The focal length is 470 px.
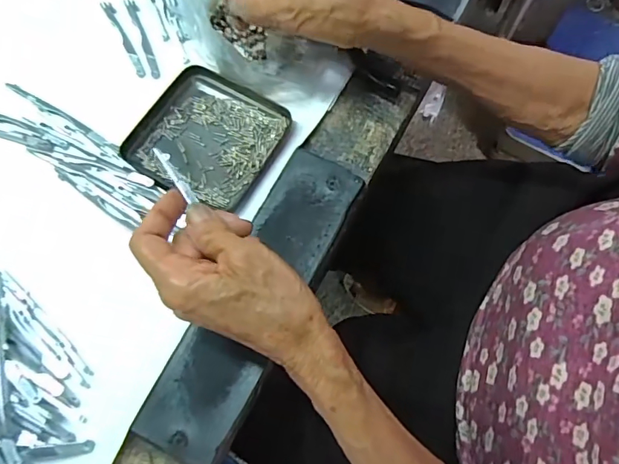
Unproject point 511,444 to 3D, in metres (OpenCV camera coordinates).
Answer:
(0.118, 0.124, 0.273)

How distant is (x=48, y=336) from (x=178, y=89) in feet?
0.655

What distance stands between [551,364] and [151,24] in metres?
0.395

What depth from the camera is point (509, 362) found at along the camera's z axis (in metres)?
0.300

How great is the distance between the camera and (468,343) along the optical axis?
0.363m

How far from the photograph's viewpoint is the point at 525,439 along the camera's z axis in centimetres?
26.3

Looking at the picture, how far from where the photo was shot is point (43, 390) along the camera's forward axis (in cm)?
29.6

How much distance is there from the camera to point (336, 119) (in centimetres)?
37.1

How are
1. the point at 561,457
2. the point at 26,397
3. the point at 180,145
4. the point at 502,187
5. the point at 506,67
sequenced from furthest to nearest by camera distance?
the point at 502,187, the point at 180,145, the point at 506,67, the point at 26,397, the point at 561,457

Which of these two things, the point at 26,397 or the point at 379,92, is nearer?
the point at 26,397

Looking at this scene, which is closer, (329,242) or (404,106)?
(329,242)

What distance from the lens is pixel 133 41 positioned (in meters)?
0.392

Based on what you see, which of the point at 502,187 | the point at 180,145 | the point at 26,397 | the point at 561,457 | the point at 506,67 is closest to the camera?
the point at 561,457

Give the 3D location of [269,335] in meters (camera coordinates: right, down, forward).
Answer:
(-0.020, 0.051, 0.236)

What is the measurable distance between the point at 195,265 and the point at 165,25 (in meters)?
0.257

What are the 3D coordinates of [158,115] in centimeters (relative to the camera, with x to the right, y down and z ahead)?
(-11.6, -8.9, 36.7)

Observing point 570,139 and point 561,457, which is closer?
point 561,457

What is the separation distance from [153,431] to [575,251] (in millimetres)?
276

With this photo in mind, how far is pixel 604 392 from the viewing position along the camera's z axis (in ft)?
0.743

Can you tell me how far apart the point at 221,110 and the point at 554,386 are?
0.294 m

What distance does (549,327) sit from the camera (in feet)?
0.905

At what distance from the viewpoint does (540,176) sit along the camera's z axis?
43.0 cm

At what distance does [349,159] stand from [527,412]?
0.675 feet
